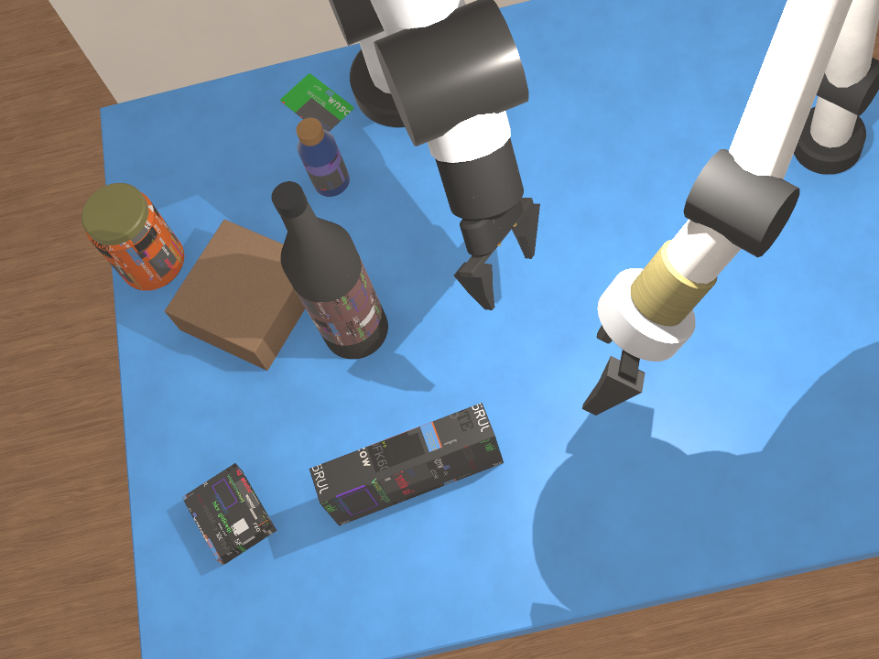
distance from the box at <229, 513> to the card at <317, 102> is roughly 0.54 m
distance from the surface at <825, 129> to the bottle at <329, 277> is roughly 0.58 m
distance from the surface at <437, 396> to the surface at <134, 246> is roughly 0.38 m
distance from the surface at <633, 389> to the surface at <260, 573> is roughly 0.50 m
